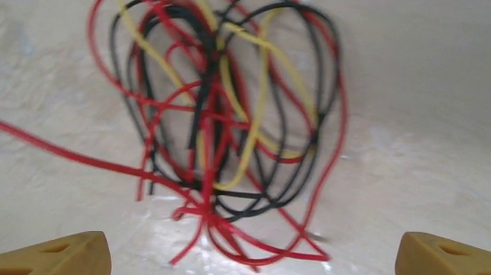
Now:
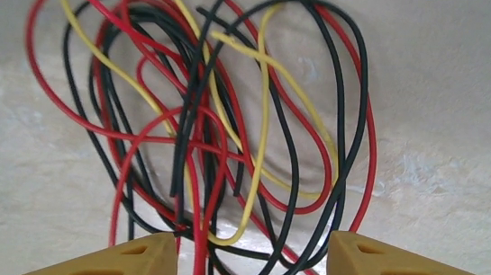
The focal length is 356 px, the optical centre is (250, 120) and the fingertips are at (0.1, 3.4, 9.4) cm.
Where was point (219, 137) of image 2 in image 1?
[226, 109]
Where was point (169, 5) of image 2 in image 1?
[194, 7]
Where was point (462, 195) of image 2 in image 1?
[417, 158]
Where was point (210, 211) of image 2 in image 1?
[215, 166]
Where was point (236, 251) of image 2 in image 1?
[233, 194]
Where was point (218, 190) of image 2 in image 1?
[223, 150]
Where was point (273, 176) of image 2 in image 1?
[268, 141]
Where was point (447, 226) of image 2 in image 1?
[405, 183]
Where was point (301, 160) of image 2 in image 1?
[291, 130]
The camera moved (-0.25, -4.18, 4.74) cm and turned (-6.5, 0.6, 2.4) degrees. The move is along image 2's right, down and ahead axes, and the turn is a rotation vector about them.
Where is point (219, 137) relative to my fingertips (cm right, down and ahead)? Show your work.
Match in image 1: (226, 109)
Lens distortion: small
With the camera's turn undone = (226, 109) rotated by (6.5, -0.6, -2.4) degrees = (221, 69)
Parallax in y = 69 - 137 = -68 px
Pixels from centre = 69 - 120 = -51 px
Depth = (focal length * move down - pixels from centre * move ahead) / parallax = (356 * (-4.18) - (-51) * 4.74) / (-68) = (-1488.08 - (-241.74)) / (-68) = -1246.34 / (-68) = 18.3 cm
Right of the camera = (x - centre x) * depth / focal length = (219 - 250) * 18.3 / 356 = -1.6 cm
Down from the camera = (y - centre y) * depth / focal length = (137 - 120) * 18.3 / 356 = 0.9 cm
Offset = (right, down, depth) - fingertips = (-1.6, 0.9, 18.3) - (0.1, 3.4, 9.4) = (-1.7, -2.5, 8.9) cm
Would the fingertips close on that exact spot? no
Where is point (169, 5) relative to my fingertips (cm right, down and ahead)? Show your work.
Match in image 1: (194, 7)
Lens distortion: small
With the camera's turn undone = (194, 7) rotated by (6.5, -0.6, -2.4) degrees = (182, -37)
Parallax in y = -37 - 5 = -42 px
Pixels from centre = -37 - 120 = -157 px
Depth = (focal length * move down - pixels from centre * move ahead) / parallax = (356 * (-4.18) - (-157) * 4.74) / (-42) = (-1488.08 - (-744.18)) / (-42) = -743.9 / (-42) = 17.7 cm
Right of the camera = (x - centre x) * depth / focal length = (169 - 250) * 17.7 / 356 = -4.0 cm
Down from the camera = (y - centre y) * depth / focal length = (5 - 120) * 17.7 / 356 = -5.7 cm
Offset = (right, down, depth) - fingertips = (-4.0, -5.7, 17.7) - (0.1, 3.4, 9.4) = (-4.1, -9.1, 8.3) cm
Would the fingertips close on that exact spot? no
